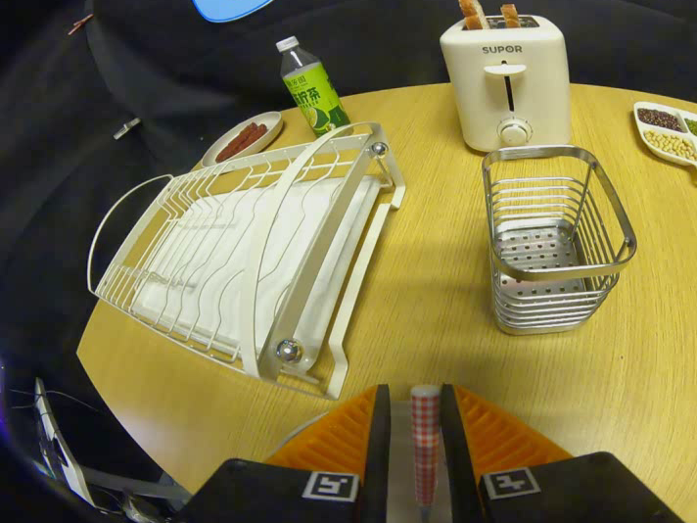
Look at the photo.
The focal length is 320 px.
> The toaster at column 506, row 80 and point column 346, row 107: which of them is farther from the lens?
point column 346, row 107
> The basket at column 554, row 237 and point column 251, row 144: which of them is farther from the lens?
point column 251, row 144
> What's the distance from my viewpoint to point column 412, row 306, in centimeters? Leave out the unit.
25.0
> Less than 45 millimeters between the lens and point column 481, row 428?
No.
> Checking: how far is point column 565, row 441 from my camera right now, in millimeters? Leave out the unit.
131
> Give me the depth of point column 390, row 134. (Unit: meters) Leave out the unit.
0.437
